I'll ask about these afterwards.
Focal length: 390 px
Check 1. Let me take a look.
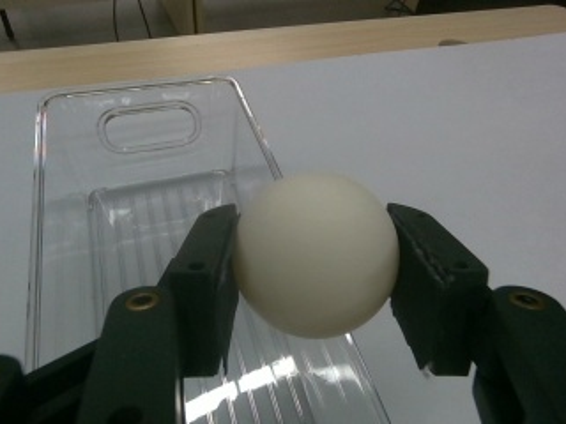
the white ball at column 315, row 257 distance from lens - 72 millimetres
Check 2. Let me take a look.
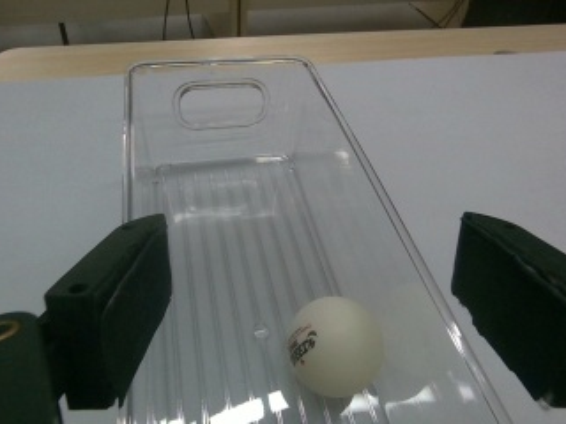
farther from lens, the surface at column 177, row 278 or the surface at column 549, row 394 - The surface at column 177, row 278
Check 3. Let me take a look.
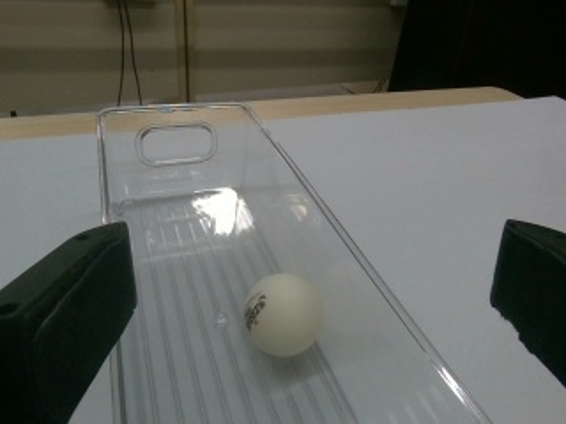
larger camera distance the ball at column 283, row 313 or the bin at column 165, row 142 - The bin
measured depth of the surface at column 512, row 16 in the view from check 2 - 1216 millimetres
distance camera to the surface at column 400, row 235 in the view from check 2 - 141 millimetres
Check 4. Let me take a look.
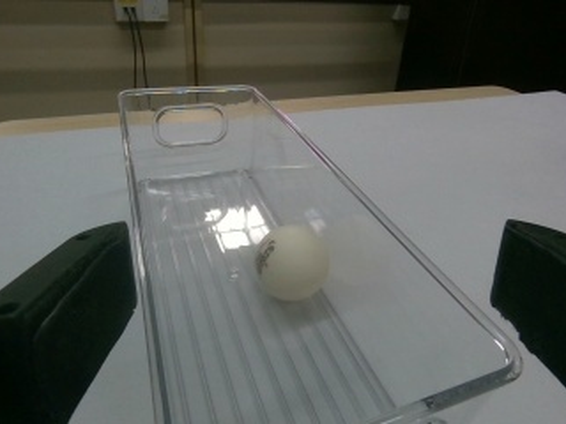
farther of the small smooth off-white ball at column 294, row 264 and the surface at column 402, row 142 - The surface at column 402, row 142
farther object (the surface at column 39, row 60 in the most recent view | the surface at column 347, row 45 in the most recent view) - The surface at column 347, row 45 in the most recent view
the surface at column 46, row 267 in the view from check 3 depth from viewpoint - 68 millimetres
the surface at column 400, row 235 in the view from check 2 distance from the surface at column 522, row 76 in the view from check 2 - 332 millimetres
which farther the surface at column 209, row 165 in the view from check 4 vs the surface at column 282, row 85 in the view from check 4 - The surface at column 282, row 85 in the view from check 4
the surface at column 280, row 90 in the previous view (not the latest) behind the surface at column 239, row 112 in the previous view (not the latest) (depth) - 1387 millimetres
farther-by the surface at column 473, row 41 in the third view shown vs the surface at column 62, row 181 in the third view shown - 997 millimetres
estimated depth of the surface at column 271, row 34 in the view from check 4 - 1509 millimetres
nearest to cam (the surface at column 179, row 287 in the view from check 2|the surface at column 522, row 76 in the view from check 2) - The surface at column 179, row 287 in the view from check 2
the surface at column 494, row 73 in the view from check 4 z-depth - 1263 millimetres
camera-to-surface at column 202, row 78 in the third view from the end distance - 214 millimetres
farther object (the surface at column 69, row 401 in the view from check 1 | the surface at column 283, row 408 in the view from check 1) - The surface at column 283, row 408 in the view from check 1
